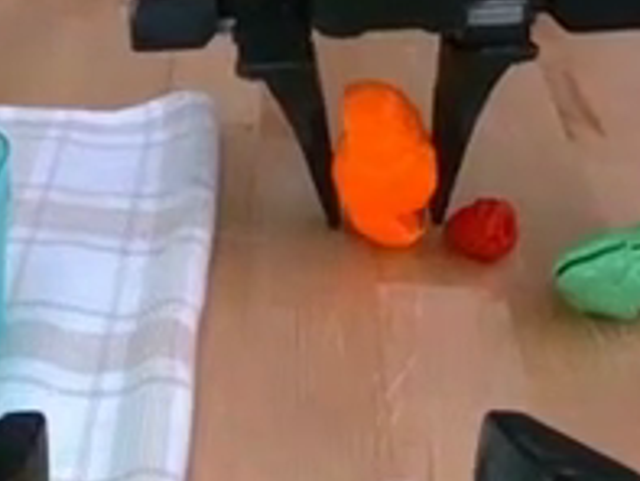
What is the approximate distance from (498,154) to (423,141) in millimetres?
85

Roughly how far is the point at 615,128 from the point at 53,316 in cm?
28.8

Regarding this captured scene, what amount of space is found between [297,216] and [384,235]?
40mm

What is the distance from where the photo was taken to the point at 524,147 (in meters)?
0.49

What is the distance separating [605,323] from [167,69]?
0.25 metres

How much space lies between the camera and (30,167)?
43.1 cm

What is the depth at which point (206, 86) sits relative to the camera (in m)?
0.52

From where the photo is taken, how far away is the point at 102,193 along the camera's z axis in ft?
1.38

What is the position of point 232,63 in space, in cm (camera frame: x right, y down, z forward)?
(-4.6, -9.0, 53.8)

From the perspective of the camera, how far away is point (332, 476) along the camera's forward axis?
315mm

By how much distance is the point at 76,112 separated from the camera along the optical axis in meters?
0.47

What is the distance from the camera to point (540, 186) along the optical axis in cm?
46.3

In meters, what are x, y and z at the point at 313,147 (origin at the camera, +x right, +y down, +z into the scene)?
(-0.004, -0.035, 0.404)

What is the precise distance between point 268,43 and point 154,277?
9.4 centimetres

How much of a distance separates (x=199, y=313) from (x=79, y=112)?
0.14 m

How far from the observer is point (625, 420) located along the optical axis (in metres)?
0.35

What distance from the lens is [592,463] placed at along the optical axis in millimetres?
95

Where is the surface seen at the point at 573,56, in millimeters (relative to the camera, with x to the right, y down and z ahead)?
(129, -95, 575)
